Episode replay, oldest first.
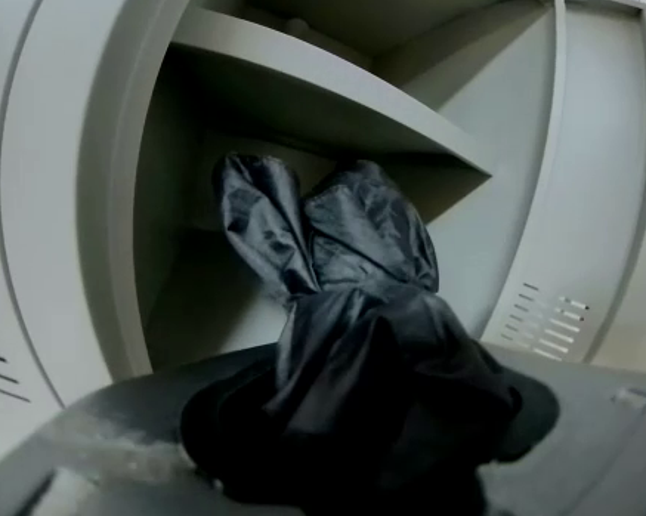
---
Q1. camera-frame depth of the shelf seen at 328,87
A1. 10.1 centimetres

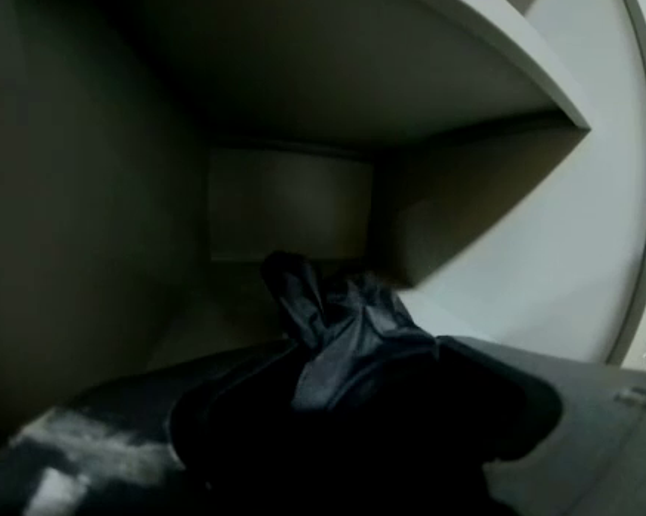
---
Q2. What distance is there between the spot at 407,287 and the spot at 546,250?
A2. 19.5 centimetres

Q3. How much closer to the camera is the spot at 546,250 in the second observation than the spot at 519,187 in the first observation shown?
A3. 2.5 centimetres

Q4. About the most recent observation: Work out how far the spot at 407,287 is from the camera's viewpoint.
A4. 30.5 centimetres

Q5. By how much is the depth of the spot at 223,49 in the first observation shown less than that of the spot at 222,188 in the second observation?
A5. 26.4 centimetres

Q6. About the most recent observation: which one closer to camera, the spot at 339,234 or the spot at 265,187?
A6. The spot at 265,187

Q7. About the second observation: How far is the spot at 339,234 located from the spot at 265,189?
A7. 15.5 centimetres

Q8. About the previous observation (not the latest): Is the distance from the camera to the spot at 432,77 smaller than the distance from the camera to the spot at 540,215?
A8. No

